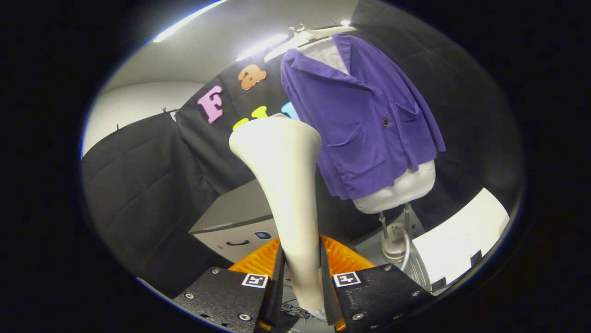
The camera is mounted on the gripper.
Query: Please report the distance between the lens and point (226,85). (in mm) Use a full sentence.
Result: From where the picture was taken, point (226,85) is about 873 mm away.
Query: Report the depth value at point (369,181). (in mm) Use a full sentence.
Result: Point (369,181) has a depth from the camera of 376 mm.
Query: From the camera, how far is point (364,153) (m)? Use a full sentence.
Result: Relative to the camera, point (364,153) sits at a depth of 0.375 m.
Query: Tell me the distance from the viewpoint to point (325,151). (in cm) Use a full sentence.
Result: Point (325,151) has a depth from the camera of 41.3 cm.
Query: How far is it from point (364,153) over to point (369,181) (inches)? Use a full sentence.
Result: The straight-line distance between point (364,153) and point (369,181) is 3.5 in.
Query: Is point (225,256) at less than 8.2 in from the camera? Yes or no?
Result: no
